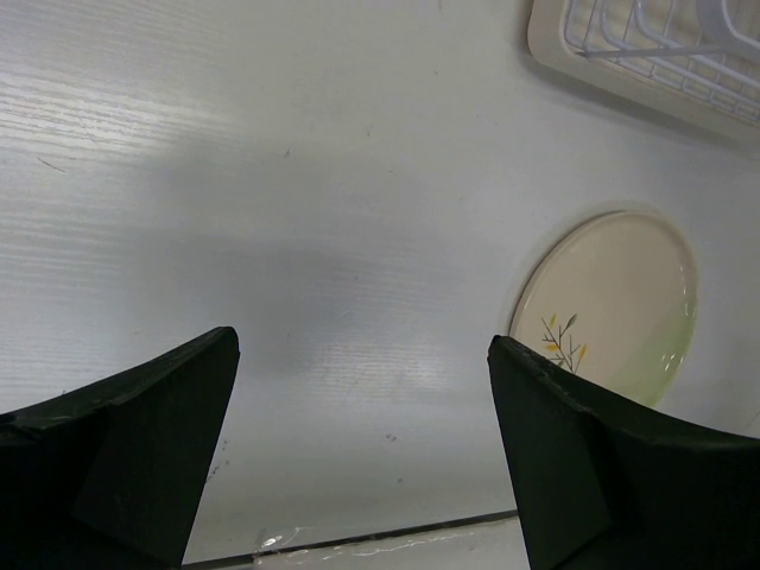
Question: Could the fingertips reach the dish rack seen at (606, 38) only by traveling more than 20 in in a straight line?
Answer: No

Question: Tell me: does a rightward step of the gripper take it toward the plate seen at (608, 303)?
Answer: Yes

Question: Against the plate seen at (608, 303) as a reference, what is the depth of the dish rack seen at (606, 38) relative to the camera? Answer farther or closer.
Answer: closer

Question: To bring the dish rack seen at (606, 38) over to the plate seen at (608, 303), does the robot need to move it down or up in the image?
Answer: down

